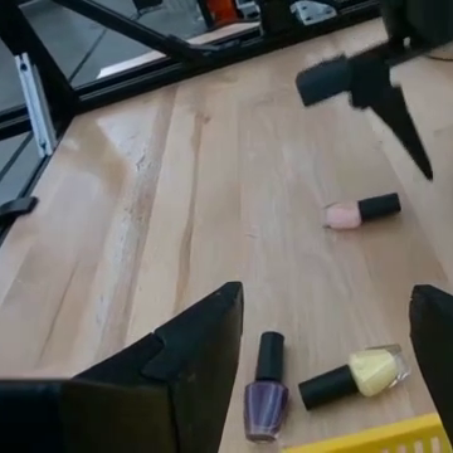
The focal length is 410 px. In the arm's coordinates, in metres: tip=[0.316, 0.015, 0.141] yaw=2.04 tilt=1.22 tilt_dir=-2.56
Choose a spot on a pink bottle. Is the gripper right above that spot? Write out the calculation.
Pink bottle: at (359, 210)
Going straight down, the gripper lands at: (373, 425)
Offset right in the image ≈ 0.011 m, ignoring height (the point only appears left of the landing spot because of the viewpoint)
Offset up in the image ≈ 0.174 m
Image right, in the arm's axes = (cos(yaw), sin(yaw)) = (cos(2.04), sin(2.04)) = (-0.452, 0.892)
Image up, in the arm's axes = (-sin(yaw), cos(yaw)) = (-0.892, -0.452)
Move = offset right × image right + offset up × image up = 0.011 × (-0.452, 0.892) + 0.174 × (-0.892, -0.452) = (-0.160, -0.069) m
New position = tip + move = (0.316, 0.015) + (-0.160, -0.069) = (0.156, -0.054) m
Distance to move = √((-0.160)² + (-0.069)²) = 0.174 m
Lined up (within 0.02 m)? 0.174 ≥ 0.02, so no
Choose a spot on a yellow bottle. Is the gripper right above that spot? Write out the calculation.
Yellow bottle: at (354, 375)
Going straight down, the gripper lands at: (373, 425)
Offset right in the image ≈ -0.010 m
Offset up in the image ≈ 0.043 m
Image right, in the arm's axes = (cos(yaw), sin(yaw)) = (cos(2.04), sin(2.04)) = (-0.452, 0.892)
Image up, in the arm's axes = (-sin(yaw), cos(yaw)) = (-0.892, -0.452)
Move = offset right × image right + offset up × image up = -0.010 × (-0.452, 0.892) + 0.043 × (-0.892, -0.452) = (-0.034, -0.028) m
New position = tip + move = (0.316, 0.015) + (-0.034, -0.028) = (0.282, -0.013) m
Distance to move = √((-0.034)² + (-0.028)²) = 0.044 m
Lined up (within 0.02 m)? 0.044 ≥ 0.02, so no
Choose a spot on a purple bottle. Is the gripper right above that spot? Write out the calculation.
Purple bottle: at (266, 395)
Going straight down, the gripper lands at: (373, 425)
Offset right in the image ≈ -0.059 m
Offset up in the image ≈ 0.038 m
Image right, in the arm's axes = (cos(yaw), sin(yaw)) = (cos(2.04), sin(2.04)) = (-0.452, 0.892)
Image up, in the arm's axes = (-sin(yaw), cos(yaw)) = (-0.892, -0.452)
Move = offset right × image right + offset up × image up = -0.059 × (-0.452, 0.892) + 0.038 × (-0.892, -0.452) = (-0.007, -0.070) m
New position = tip + move = (0.316, 0.015) + (-0.007, -0.070) = (0.309, -0.055) m
Distance to move = √((-0.007)² + (-0.070)²) = 0.070 m
Lined up (within 0.02 m)? 0.070 ≥ 0.02, so no
